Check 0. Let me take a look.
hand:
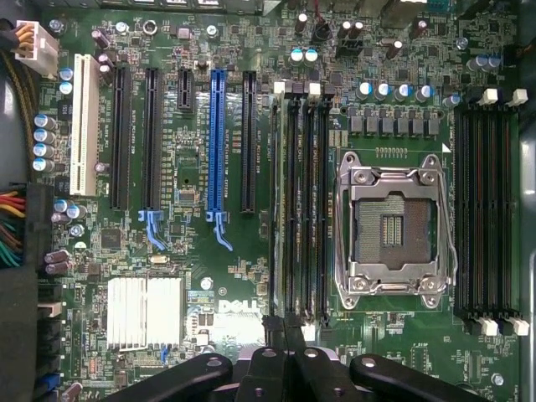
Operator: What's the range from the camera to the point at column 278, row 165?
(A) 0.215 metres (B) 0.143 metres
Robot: A
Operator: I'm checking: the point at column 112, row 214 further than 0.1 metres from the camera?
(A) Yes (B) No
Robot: A
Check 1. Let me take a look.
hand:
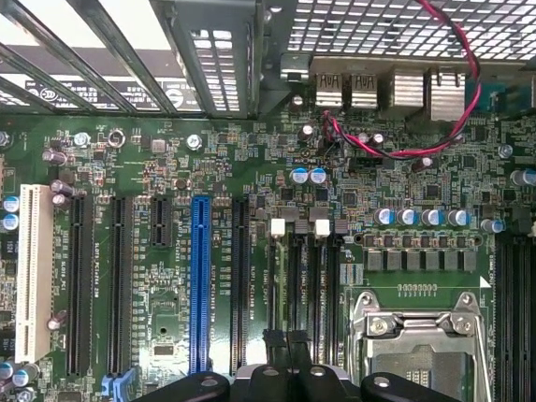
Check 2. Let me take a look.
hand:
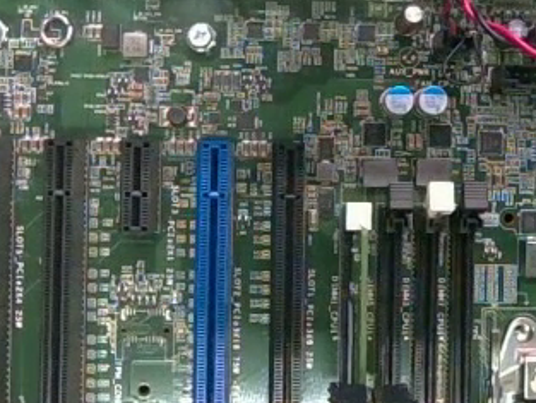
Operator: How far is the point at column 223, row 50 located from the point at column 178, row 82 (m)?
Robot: 0.016 metres
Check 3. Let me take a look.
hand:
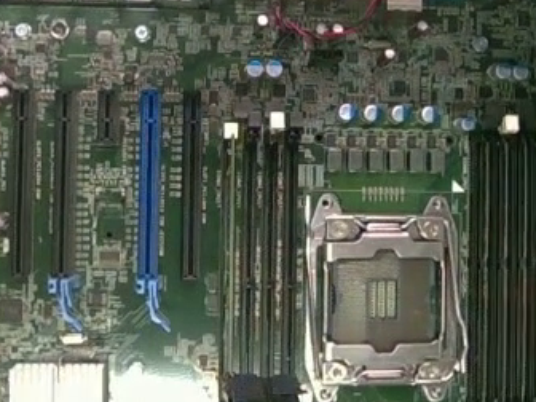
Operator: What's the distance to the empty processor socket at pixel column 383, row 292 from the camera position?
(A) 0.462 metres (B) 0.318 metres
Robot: B
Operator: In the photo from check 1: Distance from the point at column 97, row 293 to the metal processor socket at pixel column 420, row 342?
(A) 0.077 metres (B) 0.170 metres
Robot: B
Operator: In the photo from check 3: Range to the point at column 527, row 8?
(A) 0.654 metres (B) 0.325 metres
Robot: B
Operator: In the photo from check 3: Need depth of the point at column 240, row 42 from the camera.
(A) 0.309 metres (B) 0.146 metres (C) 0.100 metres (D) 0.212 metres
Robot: A
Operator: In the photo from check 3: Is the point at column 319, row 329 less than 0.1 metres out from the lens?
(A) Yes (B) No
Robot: B
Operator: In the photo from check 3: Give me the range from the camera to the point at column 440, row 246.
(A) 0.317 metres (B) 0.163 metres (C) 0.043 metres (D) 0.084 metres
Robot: A
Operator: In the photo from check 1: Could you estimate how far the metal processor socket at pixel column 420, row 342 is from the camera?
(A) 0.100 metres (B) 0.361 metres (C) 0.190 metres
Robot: C
